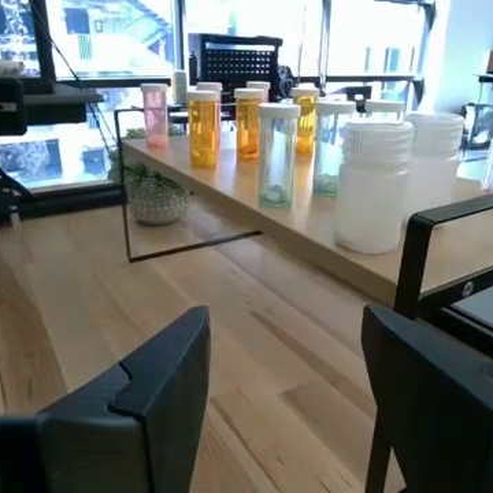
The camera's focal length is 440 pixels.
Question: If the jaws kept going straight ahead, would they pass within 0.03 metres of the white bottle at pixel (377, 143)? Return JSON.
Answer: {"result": false}

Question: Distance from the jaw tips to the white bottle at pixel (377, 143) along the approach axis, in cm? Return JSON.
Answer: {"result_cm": 10.7}

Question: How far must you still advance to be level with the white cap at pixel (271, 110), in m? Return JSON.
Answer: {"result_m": 0.175}

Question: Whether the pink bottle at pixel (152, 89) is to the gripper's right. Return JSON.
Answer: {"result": false}

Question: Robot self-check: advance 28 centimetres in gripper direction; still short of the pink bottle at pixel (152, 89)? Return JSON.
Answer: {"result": true}

